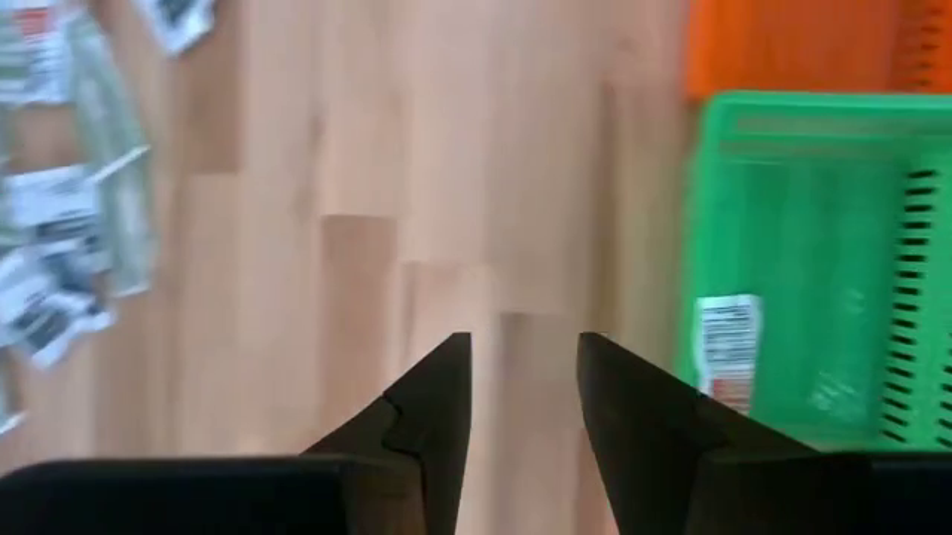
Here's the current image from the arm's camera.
> Work out how far the gripper fingertips are from the green basket near (821, 199).
About 185 millimeters.
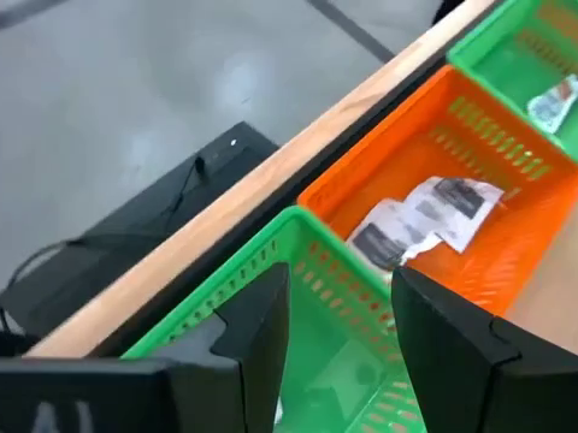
> Work out how far the gripper fingertips are from the white packet near (456, 200).
About 185 millimeters.
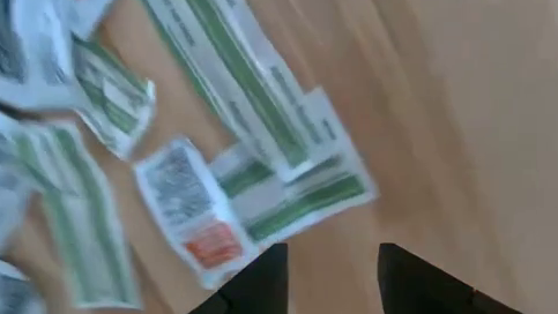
> Work out how far the gripper fingertips are from the green strip near (96, 199).
About 111 millimeters.
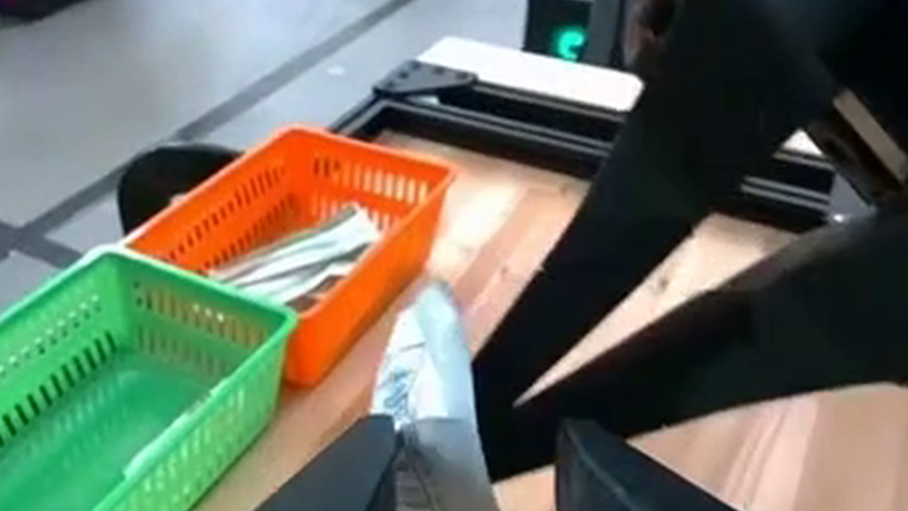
> Work out how far the gripper fingertips are from the green basket near (48, 446).
About 317 millimeters.
